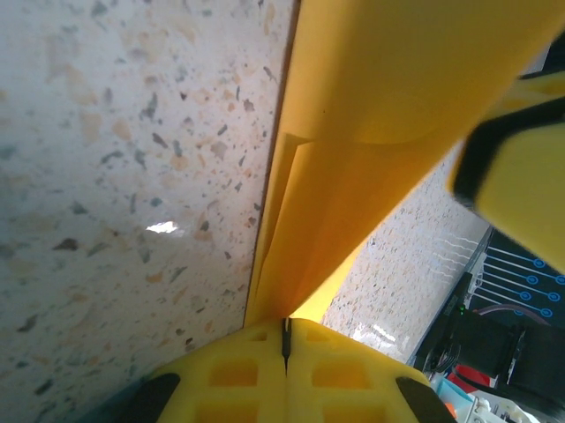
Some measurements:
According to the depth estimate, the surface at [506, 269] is 0.653 meters from the camera.
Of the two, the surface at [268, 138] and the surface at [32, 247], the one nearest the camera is the surface at [32, 247].
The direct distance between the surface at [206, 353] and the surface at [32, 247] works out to 0.041 meters.
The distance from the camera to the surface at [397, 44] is 0.068 meters.
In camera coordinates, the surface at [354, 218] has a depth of 0.087 meters.
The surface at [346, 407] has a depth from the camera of 0.058 meters.
